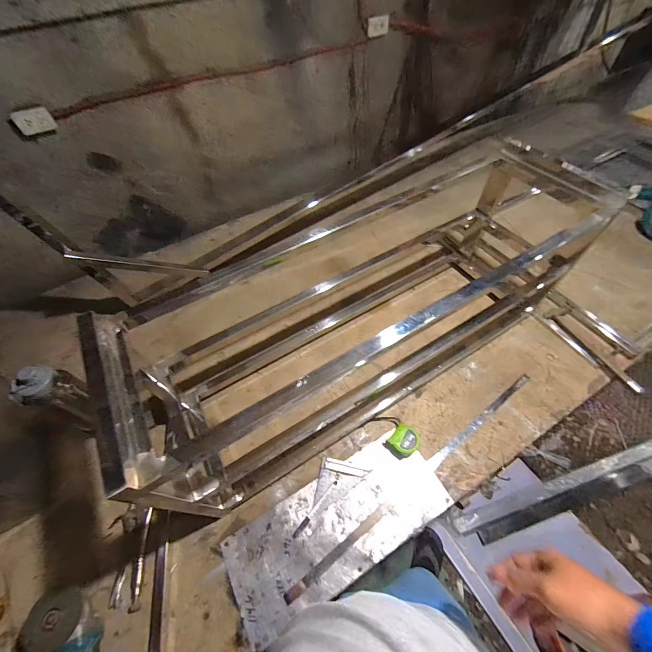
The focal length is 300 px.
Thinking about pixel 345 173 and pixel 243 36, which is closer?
pixel 243 36

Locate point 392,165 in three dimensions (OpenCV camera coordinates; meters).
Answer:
(0.299, -0.724, 1.364)

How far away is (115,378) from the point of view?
0.451m

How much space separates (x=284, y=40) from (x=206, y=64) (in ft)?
1.266

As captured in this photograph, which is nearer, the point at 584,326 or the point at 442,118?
the point at 584,326

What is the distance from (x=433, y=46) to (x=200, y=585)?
2.557 m

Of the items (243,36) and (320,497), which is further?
(243,36)

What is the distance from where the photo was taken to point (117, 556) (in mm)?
611

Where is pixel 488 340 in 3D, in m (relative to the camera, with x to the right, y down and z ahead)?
(0.468, 0.041, 0.871)

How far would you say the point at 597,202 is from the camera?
0.619 meters

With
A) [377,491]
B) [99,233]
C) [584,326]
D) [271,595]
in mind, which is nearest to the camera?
[271,595]

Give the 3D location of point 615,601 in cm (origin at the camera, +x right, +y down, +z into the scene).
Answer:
(31.5, 29.9, 32.9)

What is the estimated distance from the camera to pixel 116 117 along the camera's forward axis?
1431 millimetres

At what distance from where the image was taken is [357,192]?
131.7 cm

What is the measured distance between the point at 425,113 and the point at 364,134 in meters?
0.474

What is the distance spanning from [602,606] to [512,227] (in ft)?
3.630

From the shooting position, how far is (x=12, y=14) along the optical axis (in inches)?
41.64

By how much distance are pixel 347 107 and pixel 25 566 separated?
224.2cm

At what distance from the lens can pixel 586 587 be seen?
343 millimetres

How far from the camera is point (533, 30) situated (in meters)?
1.893

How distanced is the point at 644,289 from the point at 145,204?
222.8 centimetres

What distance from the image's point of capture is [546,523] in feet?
4.108

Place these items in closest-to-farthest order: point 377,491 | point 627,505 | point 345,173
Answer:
1. point 377,491
2. point 627,505
3. point 345,173
